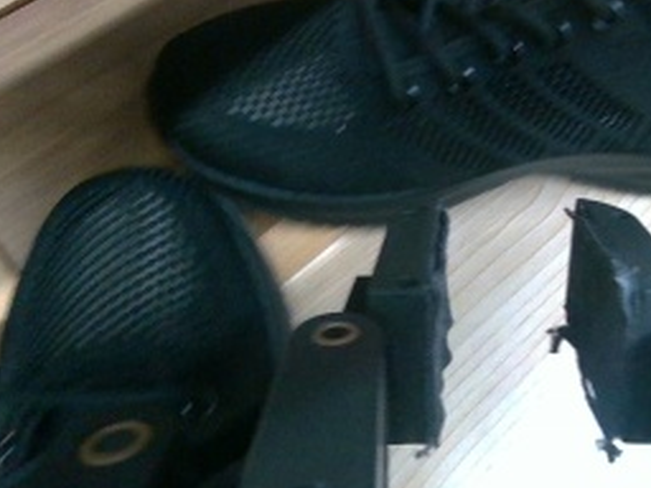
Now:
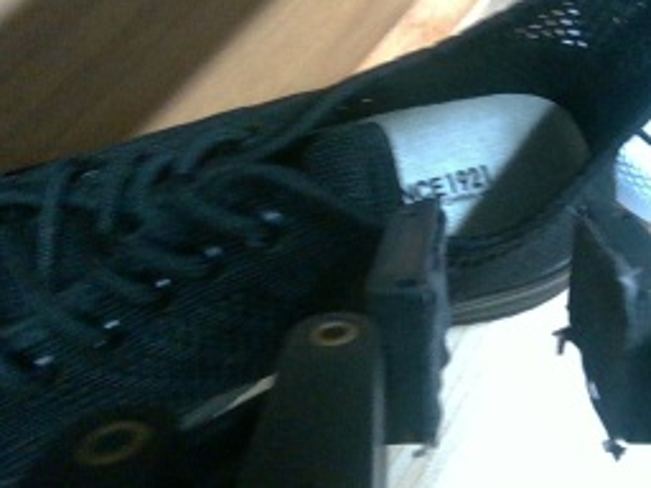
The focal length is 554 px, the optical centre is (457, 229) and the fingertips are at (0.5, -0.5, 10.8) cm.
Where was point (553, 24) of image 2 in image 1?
out of view
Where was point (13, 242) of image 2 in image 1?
[393, 17]
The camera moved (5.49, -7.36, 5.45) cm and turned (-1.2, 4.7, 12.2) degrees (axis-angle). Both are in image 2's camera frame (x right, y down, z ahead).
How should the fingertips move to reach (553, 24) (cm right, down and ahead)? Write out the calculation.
Same point in image 1: out of view, so can't triangulate
Depth ~ 15.0 cm
Right of the camera = (x - centre x) * depth / focal length = (553 - 457) * 15.0 / 554 = 2.6 cm
Down from the camera = (y - centre y) * depth / focal length = (24 - 229) * 15.0 / 554 = -5.6 cm
From the fingertips = (right, down, depth) - fingertips = (2.6, -5.6, 15.0) - (0.5, -0.5, 10.8) = (2.1, -5.1, 4.2) cm
Would closing now pinch that exact spot? no
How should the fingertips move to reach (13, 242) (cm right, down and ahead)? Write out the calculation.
Same point in image 1: (393, 17)
Lens distortion: small
Corrected for the turn = (393, 17) rotated by (1.2, -4.7, -12.2) degrees = (300, 24)
Disparity in x = 300 - 13 = 287 px
Pixels from centre = 300 - 457 = -157 px
Depth = (focal length * move right - pixels from centre * move ahead) / disparity = (554 * 5.49 - (-157) * 5.45) / 287 = (3041.46 - (-855.65)) / 287 = 3897.11 / 287 = 13.6 cm
Right of the camera = (x - centre x) * depth / focal length = (13 - 457) * 13.6 / 554 = -10.9 cm
Down from the camera = (y - centre y) * depth / focal length = (242 - 229) * 13.6 / 554 = 0.3 cm
From the fingertips = (right, down, depth) - fingertips = (-10.9, 0.3, 13.6) - (0.5, -0.5, 10.8) = (-11.4, 0.8, 2.8) cm
Would closing now pinch that exact spot? no
